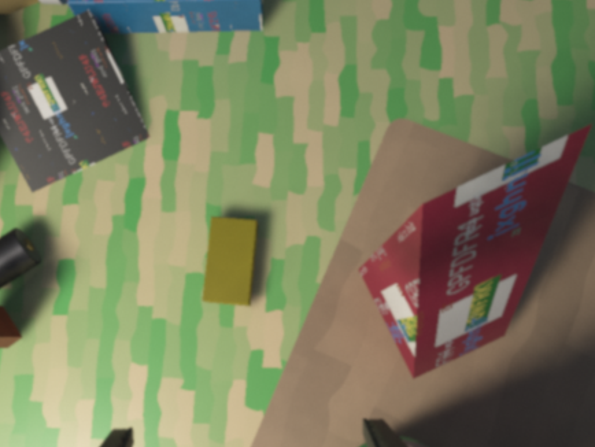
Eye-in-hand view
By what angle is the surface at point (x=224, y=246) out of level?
0 deg
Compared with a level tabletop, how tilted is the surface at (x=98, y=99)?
24 deg
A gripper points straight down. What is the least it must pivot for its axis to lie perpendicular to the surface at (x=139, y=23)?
90 deg
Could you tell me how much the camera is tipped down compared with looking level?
79 deg
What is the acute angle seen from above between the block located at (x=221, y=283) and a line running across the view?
85 deg
